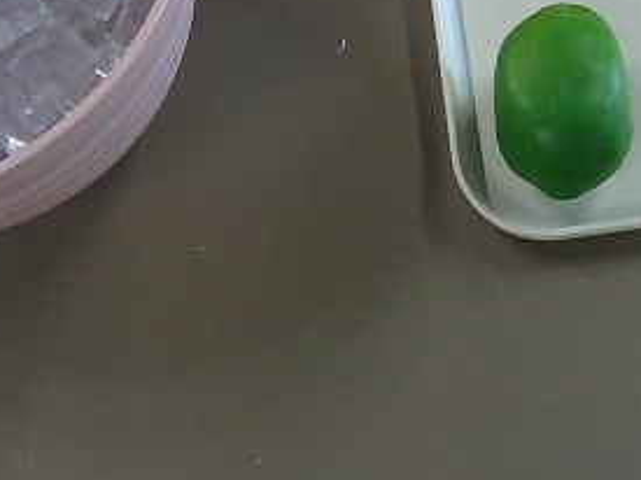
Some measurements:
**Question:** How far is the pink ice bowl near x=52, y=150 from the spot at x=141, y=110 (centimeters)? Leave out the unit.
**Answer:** 4.3

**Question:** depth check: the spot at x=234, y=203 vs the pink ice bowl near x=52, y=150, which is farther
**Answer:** spot at x=234, y=203

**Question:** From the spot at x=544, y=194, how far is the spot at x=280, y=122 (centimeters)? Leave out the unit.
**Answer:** 10.5

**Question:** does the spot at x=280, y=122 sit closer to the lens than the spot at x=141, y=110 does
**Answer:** No

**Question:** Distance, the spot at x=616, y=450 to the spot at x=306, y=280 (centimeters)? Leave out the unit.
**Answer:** 12.5

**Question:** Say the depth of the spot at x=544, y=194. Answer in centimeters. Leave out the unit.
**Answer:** 39.0

